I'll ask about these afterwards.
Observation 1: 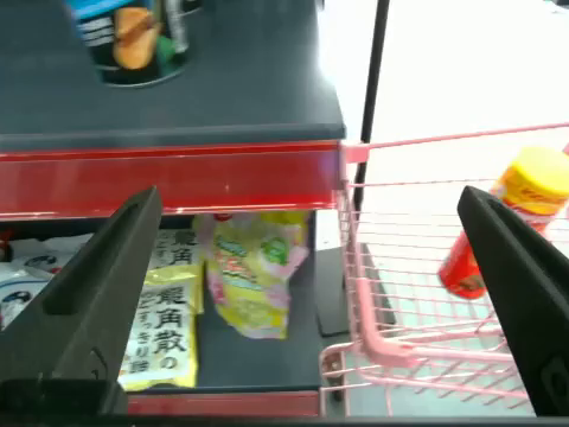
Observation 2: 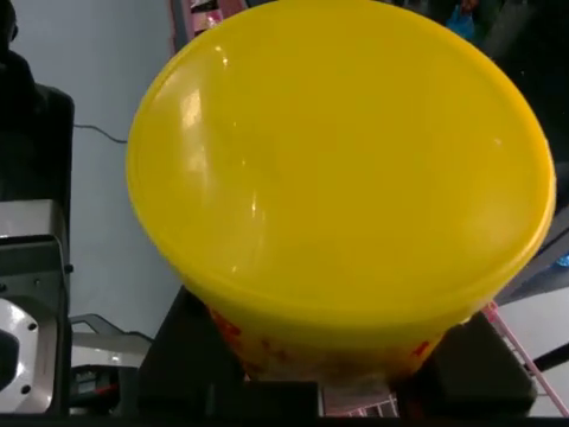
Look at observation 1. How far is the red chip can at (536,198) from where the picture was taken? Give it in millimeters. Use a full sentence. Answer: The distance between the camera and the red chip can at (536,198) comes out to 370 millimeters.
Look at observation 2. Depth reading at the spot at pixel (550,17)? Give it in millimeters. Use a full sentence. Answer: The spot at pixel (550,17) has a depth from the camera of 384 millimeters.
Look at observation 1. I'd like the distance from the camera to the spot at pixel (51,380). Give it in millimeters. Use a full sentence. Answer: Seen from the camera, the spot at pixel (51,380) lies at a depth of 63 millimeters.
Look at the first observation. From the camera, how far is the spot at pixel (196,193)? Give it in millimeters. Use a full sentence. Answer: The estimated depth of the spot at pixel (196,193) from the camera is 211 millimeters.
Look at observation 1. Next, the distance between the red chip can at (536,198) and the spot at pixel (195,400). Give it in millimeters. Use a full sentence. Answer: The distance of the red chip can at (536,198) from the spot at pixel (195,400) is about 445 millimeters.
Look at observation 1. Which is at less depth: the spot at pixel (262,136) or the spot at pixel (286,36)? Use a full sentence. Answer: Of the spot at pixel (262,136) and the spot at pixel (286,36), nearest the camera position is the spot at pixel (262,136).
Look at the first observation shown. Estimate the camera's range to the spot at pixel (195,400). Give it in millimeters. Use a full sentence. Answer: The spot at pixel (195,400) lies at roughly 480 millimeters from the camera.
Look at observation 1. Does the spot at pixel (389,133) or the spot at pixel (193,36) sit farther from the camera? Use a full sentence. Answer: Of the pair the spot at pixel (389,133) and the spot at pixel (193,36), the one farther out is the spot at pixel (389,133).
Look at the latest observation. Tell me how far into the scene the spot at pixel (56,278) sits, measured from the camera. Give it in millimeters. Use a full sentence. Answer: Along the camera's viewing axis, the spot at pixel (56,278) is 436 millimeters out.
